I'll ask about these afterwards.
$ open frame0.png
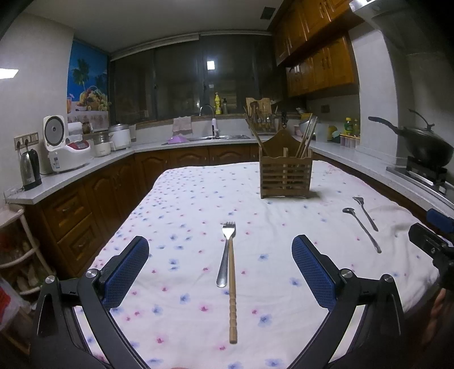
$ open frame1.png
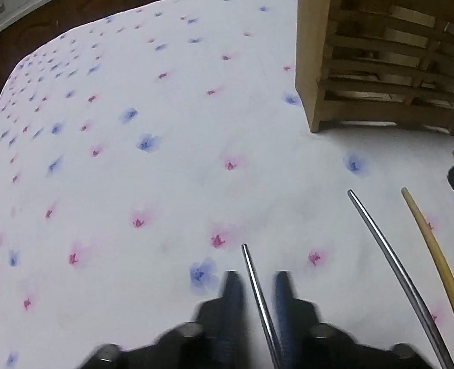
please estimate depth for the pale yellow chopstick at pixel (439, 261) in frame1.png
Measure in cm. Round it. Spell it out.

eleven centimetres

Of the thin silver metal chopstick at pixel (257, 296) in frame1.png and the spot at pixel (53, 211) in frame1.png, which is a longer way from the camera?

the spot at pixel (53, 211) in frame1.png

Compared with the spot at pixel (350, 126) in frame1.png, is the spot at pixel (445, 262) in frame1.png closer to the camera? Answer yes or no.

yes

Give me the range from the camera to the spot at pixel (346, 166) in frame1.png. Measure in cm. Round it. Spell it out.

fifteen centimetres

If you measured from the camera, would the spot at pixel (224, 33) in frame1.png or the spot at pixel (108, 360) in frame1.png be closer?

the spot at pixel (108, 360) in frame1.png

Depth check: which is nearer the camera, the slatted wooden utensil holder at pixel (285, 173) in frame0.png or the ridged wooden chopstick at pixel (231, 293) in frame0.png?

the ridged wooden chopstick

